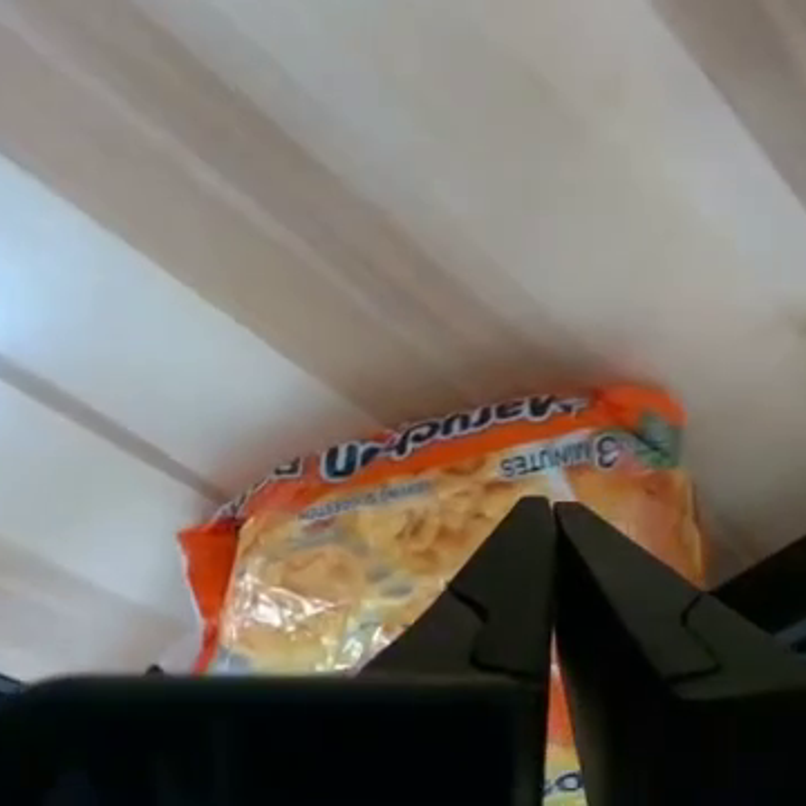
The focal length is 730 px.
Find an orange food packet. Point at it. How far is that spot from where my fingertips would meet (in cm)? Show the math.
Where the fingertips would meet: pixel (557, 533), depth ≈ 10.9 cm
Orange food packet: pixel (330, 556), depth ≈ 13.7 cm
Ahead = object depth - fingertip depth = 13.7 - 10.9 = 2.8 cm
Right of the fingertips ≈ -4.0 cm
Down from the fingertips ≈ 0.9 cm
Straight-line distance = √(ahead² + right² + down²) = √(2.8² + (-4.0)² + 0.9²) = 5.0 cm
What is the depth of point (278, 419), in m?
0.153
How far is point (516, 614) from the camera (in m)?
0.069
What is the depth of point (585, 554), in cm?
8.3
